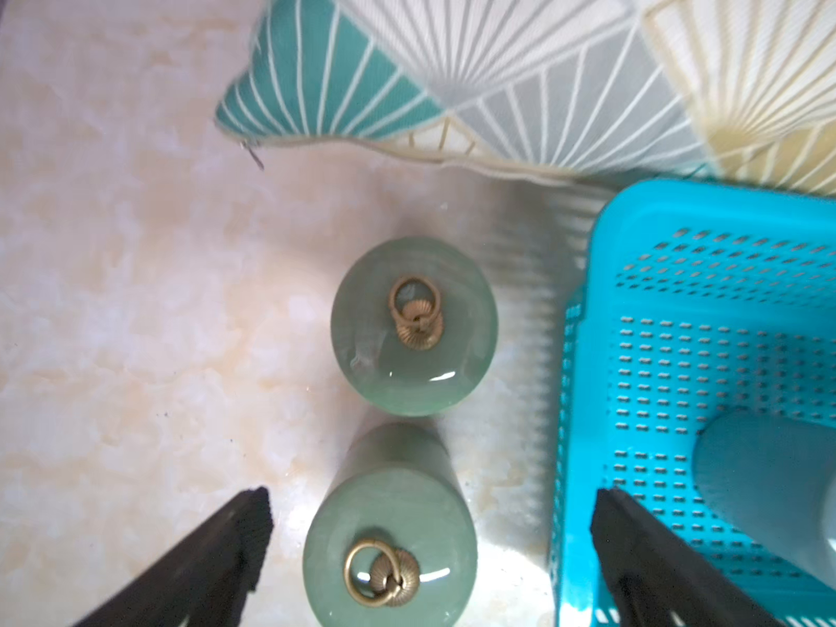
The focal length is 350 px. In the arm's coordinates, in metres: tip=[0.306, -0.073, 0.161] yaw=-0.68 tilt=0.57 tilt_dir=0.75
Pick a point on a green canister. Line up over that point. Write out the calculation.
Green canister: at (390, 541)
Where the gripper would land: (410, 408)
Gap right in the picture ≈ -0.011 m
Gap up in the picture ≈ -0.037 m
Picture right, in the arm's axes = (cos(yaw), sin(yaw)) = (cos(-0.68), sin(-0.68)) = (0.778, -0.629)
Picture up, in the arm's axes = (-sin(yaw), cos(yaw)) = (0.629, 0.778)
Move = gap right * picture right + gap up * picture up = -0.011 * (0.778, -0.629) + (-0.037) * (0.629, 0.778) = (-0.032, -0.022) m
Goal = tip + move = (0.306, -0.073) + (-0.032, -0.022) = (0.274, -0.095) m
Length of the move = sqrt((-0.032)^2 + (-0.022)^2) = 0.039 m
Lined up before the move (within 0.02 m)? 0.039 >= 0.02, so no
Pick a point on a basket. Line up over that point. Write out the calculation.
Basket: at (753, 299)
Where the gripper would land: (410, 408)
Gap right in the picture ≈ 0.241 m
Gap up in the picture ≈ 0.070 m
Picture right, in the arm's axes = (cos(yaw), sin(yaw)) = (cos(-0.68), sin(-0.68)) = (0.778, -0.629)
Picture up, in the arm's axes = (-sin(yaw), cos(yaw)) = (0.629, 0.778)
Move = gap right * picture right + gap up * picture up = 0.241 * (0.778, -0.629) + 0.070 * (0.629, 0.778) = (0.232, -0.097) m
Goal = tip + move = (0.306, -0.073) + (0.232, -0.097) = (0.538, -0.170) m
Length of the move = sqrt(0.232^2 + (-0.097)^2) = 0.251 m
Lined up before the move (within 0.02 m)? 0.251 >= 0.02, so no
